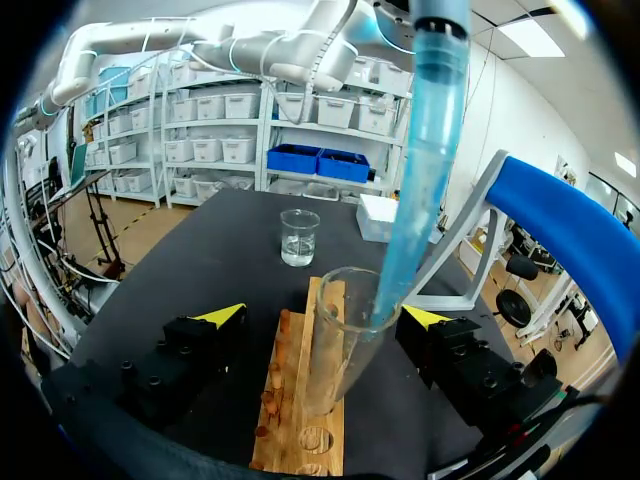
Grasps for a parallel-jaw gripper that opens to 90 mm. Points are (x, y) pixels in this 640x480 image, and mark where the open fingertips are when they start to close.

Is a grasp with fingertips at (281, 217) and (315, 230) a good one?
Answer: No

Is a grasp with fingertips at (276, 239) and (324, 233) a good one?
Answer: Yes

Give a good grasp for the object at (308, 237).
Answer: [[273, 231], [323, 236]]

